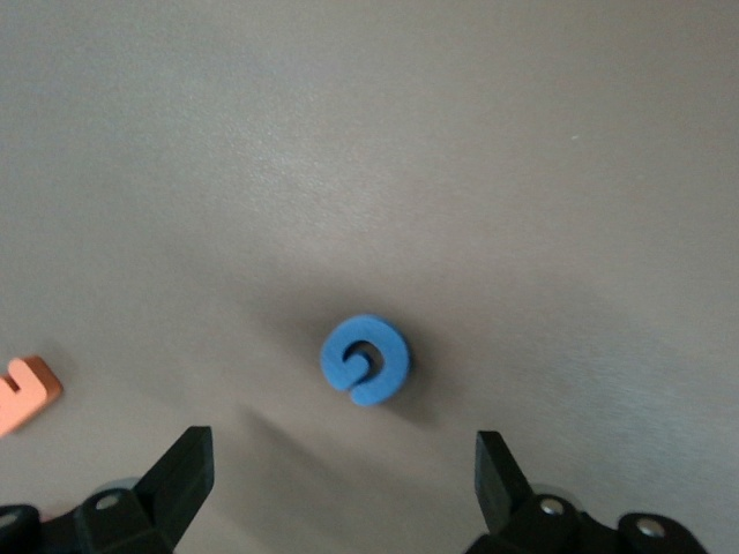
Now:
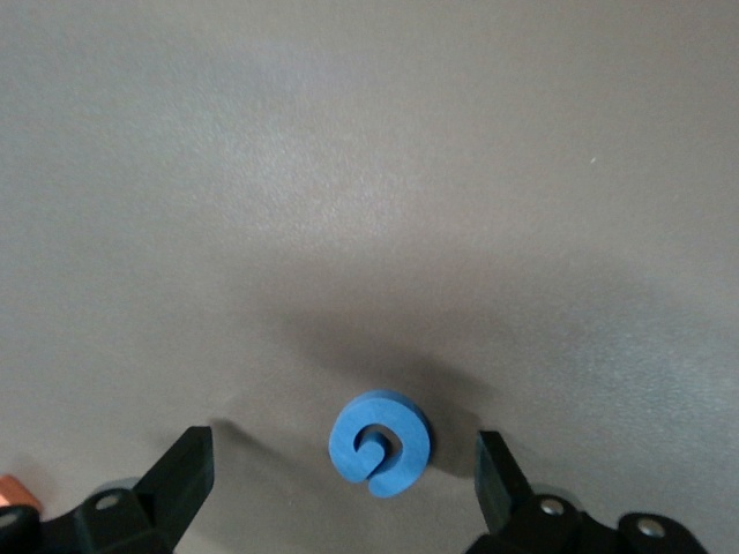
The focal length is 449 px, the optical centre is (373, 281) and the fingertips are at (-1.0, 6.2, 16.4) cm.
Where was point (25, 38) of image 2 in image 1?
out of view
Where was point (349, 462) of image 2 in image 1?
[336, 371]
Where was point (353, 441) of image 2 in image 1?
[342, 355]
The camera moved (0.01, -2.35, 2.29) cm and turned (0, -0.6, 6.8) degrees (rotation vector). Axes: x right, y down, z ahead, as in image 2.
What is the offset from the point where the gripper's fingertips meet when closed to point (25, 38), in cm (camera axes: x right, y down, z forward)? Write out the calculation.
Match in image 1: out of view, so can't triangulate
Depth ≈ 14.7 cm
Right of the camera = (x - centre x) × depth / focal length = (25 - 373) × 14.7 / 449 = -11.4 cm
Down from the camera = (y - centre y) × depth / focal length = (38 - 281) × 14.7 / 449 = -8.0 cm
Offset = (right, down, depth) - fingertips = (-11.4, -8.0, 14.7) - (-1.0, 6.2, 16.4) = (-10.4, -14.2, -1.7) cm
Would the fingertips close on that exact spot? no
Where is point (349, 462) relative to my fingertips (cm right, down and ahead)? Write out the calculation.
Match in image 1: (336, 371)
Lens distortion: small
Corrected for the turn = (336, 371) rotated by (0, 0.6, -6.8) degrees = (352, 374)
Parallax in y = 374 - 462 = -88 px
Pixels from centre = 374 - 281 = 93 px
Depth = (focal length × move down - pixels from centre × move ahead) / parallax = (449 × (-2.35) - 93 × 2.29) / (-88) = (-1055.15 - 212.97) / (-88) = -1268.12 / (-88) = 14.4 cm
Right of the camera = (x - centre x) × depth / focal length = (349 - 373) × 14.4 / 449 = -0.8 cm
Down from the camera = (y - centre y) × depth / focal length = (462 - 281) × 14.4 / 449 = 5.8 cm
Offset = (right, down, depth) - fingertips = (-0.8, 5.8, 14.4) - (-1.0, 6.2, 16.4) = (0.2, -0.4, -2.0) cm
Would the fingertips close on that exact spot? yes
